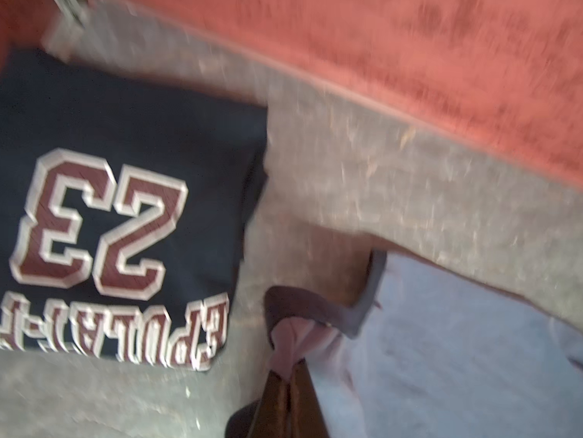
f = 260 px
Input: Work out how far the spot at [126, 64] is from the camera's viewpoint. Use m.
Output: 0.305
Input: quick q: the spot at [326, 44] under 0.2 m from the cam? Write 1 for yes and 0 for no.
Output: 0
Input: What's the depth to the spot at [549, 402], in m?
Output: 0.302
